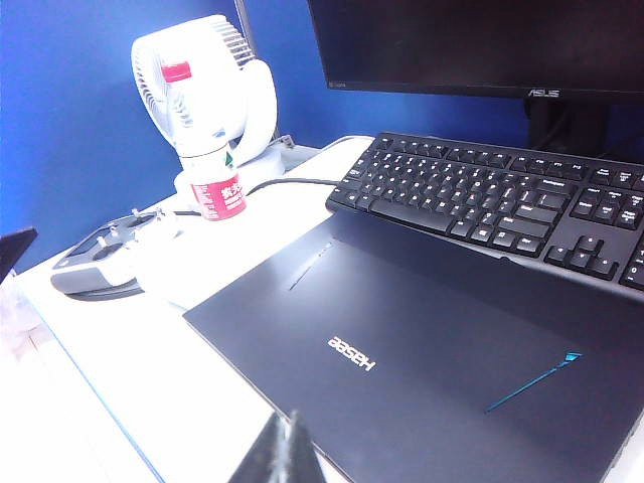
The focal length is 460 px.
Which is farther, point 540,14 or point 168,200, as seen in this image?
point 168,200

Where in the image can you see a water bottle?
(212, 161)

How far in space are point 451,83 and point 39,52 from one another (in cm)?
62.1

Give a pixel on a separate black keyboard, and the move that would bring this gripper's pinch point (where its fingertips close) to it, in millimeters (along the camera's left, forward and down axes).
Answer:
[502, 202], offset (-195, 392, -77)

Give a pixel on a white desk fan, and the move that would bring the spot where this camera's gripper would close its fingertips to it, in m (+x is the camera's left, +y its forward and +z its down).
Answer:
(216,85), offset (0.162, 0.610, -0.276)

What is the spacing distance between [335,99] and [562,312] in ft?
1.937

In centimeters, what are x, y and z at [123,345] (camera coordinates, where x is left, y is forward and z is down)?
(22.3, 50.1, 11.5)

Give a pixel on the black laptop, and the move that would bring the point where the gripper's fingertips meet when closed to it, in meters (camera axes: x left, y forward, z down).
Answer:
[433, 372], offset (-0.087, 0.244, 0.061)

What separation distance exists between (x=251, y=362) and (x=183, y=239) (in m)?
0.308

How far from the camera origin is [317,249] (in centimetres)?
50.9

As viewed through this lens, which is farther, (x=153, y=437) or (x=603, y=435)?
(x=153, y=437)

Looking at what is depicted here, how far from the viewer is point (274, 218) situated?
642mm

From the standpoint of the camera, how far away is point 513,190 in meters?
0.493

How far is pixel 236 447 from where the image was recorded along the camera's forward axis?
0.360m

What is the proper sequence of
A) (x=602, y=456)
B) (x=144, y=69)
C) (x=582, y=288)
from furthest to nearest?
(x=144, y=69)
(x=582, y=288)
(x=602, y=456)

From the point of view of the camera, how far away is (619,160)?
19.47 inches

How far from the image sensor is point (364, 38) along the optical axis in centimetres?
55.5

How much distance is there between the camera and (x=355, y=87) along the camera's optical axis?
2.010ft

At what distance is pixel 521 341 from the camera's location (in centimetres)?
34.6

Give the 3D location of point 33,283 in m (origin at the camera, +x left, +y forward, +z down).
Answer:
(0.436, 0.682, 0.064)

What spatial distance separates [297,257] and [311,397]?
18.9cm
